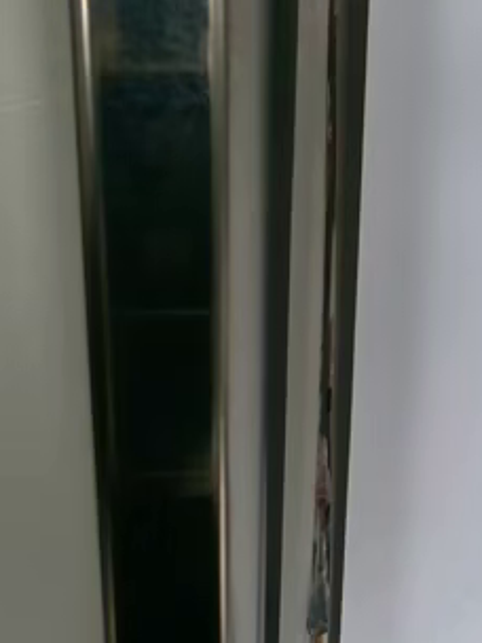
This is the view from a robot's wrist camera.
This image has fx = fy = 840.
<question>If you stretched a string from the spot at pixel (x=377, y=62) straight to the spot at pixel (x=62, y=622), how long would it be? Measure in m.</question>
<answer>0.082 m</answer>
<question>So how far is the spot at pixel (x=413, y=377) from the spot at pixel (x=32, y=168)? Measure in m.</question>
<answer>0.052 m</answer>
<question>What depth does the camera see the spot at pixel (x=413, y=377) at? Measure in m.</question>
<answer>0.104 m</answer>
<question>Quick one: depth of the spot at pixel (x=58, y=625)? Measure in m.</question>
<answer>0.111 m</answer>
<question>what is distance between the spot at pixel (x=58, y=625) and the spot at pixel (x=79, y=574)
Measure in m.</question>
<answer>0.009 m</answer>
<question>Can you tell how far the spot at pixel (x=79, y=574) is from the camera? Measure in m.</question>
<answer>0.109 m</answer>
